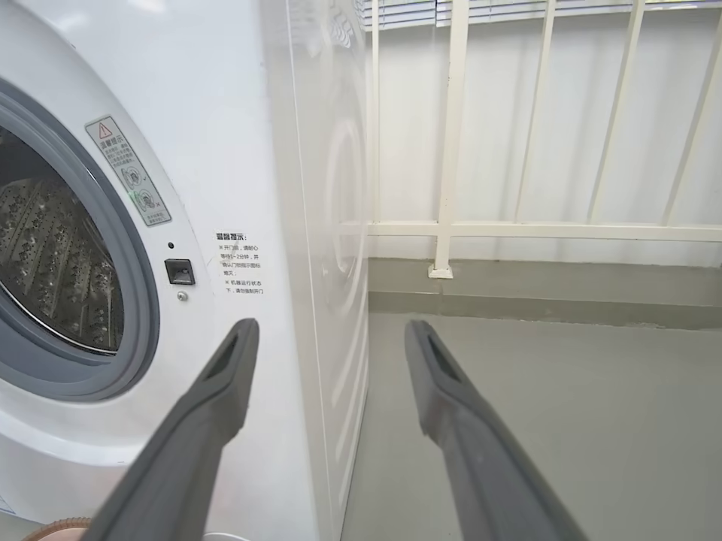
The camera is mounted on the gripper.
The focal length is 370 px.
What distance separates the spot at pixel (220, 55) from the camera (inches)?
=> 7.6 inches
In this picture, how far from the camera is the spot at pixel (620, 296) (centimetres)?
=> 106.5 centimetres
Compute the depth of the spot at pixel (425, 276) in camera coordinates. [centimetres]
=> 110.9 centimetres
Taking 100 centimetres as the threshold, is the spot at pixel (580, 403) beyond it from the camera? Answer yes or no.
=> no
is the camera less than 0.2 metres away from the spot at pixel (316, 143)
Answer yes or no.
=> no
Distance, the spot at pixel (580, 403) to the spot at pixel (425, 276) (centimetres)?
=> 48.5 centimetres
